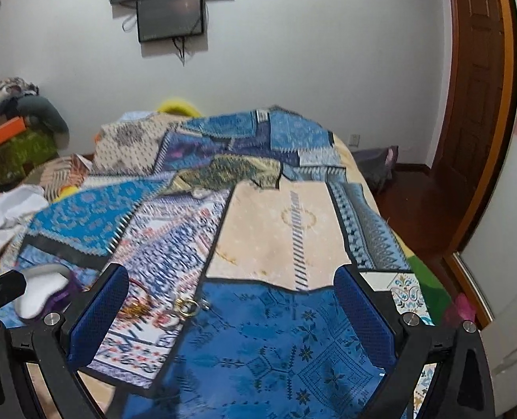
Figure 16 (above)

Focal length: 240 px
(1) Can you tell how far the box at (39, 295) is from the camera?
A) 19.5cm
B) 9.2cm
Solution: A) 19.5cm
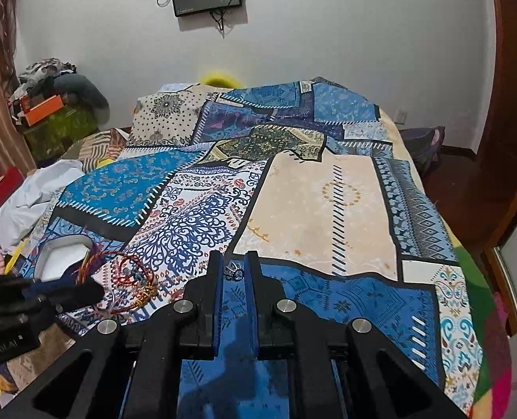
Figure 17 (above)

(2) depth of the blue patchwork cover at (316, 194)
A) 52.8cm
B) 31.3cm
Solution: B) 31.3cm
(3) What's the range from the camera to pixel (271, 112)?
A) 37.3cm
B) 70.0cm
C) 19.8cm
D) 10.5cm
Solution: B) 70.0cm
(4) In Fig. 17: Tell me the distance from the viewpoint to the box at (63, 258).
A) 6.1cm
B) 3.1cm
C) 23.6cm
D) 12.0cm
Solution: C) 23.6cm
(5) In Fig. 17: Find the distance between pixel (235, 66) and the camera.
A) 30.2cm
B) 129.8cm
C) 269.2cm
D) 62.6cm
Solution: B) 129.8cm
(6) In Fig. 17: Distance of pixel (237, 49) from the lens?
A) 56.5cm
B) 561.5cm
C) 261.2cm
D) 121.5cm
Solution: D) 121.5cm
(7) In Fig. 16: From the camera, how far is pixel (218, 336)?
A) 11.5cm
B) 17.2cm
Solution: B) 17.2cm
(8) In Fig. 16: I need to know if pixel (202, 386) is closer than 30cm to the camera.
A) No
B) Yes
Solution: B) Yes
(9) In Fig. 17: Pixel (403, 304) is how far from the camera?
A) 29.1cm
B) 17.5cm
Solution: B) 17.5cm
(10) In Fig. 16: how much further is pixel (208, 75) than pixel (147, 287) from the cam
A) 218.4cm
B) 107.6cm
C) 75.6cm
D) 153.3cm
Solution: B) 107.6cm
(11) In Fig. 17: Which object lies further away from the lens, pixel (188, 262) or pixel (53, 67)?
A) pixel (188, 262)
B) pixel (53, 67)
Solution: B) pixel (53, 67)
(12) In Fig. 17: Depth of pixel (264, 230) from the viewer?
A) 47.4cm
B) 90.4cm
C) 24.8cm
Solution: C) 24.8cm
